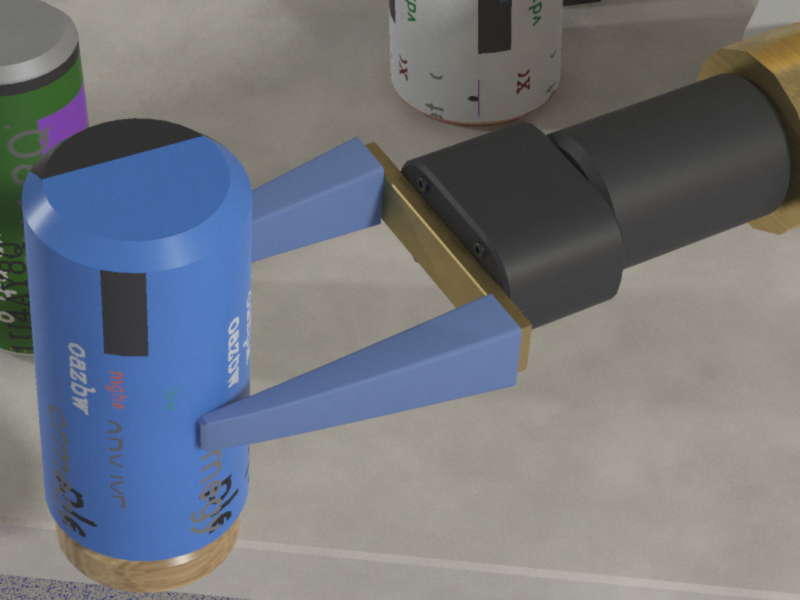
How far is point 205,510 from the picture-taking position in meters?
0.730

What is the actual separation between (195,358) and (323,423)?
0.168ft

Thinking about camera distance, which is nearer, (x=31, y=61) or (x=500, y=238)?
(x=500, y=238)

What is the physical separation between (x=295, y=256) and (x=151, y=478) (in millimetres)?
277

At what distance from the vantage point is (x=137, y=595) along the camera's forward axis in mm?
1681

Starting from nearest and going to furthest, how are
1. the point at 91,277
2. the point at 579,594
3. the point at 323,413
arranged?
the point at 91,277 → the point at 323,413 → the point at 579,594

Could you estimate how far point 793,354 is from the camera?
3.038ft

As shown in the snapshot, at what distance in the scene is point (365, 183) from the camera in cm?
77.2

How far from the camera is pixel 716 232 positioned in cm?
79.4

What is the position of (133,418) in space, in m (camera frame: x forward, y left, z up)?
(0.693, 0.076, -0.034)

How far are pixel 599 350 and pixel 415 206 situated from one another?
0.187 m

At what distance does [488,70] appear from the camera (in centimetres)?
101.9

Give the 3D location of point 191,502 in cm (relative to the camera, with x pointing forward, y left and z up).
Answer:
(72.4, 6.2, -6.0)

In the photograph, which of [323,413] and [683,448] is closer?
[323,413]

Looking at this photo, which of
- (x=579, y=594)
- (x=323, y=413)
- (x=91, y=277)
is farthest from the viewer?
(x=579, y=594)

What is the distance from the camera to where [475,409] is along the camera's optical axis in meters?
0.905

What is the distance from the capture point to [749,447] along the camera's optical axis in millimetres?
887

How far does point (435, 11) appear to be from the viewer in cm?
100.6

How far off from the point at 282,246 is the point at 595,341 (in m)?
0.201

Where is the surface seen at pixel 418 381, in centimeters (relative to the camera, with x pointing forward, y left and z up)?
(71.9, -0.5, -2.4)

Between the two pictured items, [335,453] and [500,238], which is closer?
[500,238]

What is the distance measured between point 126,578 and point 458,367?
123 mm

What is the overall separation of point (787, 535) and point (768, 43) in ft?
0.576
